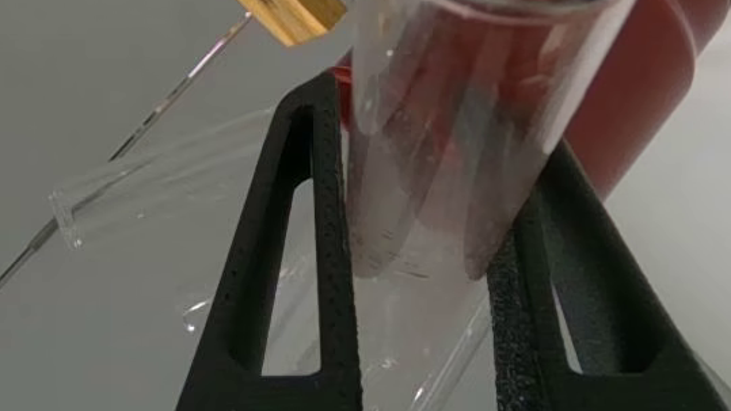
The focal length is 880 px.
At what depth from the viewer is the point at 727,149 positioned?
315 millimetres

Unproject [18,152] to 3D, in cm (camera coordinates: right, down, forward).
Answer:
(-15.9, -2.4, 39.5)

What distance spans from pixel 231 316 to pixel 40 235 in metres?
0.342

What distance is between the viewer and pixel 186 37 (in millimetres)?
413

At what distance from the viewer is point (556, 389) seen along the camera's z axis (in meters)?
0.081

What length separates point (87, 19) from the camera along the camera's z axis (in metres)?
0.397

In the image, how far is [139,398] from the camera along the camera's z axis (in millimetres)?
429

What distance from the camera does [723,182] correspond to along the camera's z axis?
33.7 centimetres

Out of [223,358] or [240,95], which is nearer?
[223,358]

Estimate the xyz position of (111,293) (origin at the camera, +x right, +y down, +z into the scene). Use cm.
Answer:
(-12.1, 4.1, 41.8)

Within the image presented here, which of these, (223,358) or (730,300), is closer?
(223,358)

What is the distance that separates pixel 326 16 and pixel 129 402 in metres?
0.282

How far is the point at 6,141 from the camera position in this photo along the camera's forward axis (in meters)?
0.392

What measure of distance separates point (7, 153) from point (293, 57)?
14.3 cm

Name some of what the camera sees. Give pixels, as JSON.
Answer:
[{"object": "tube", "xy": [495, 7]}]

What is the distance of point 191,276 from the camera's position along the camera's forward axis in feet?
1.412

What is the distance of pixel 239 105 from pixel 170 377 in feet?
0.451
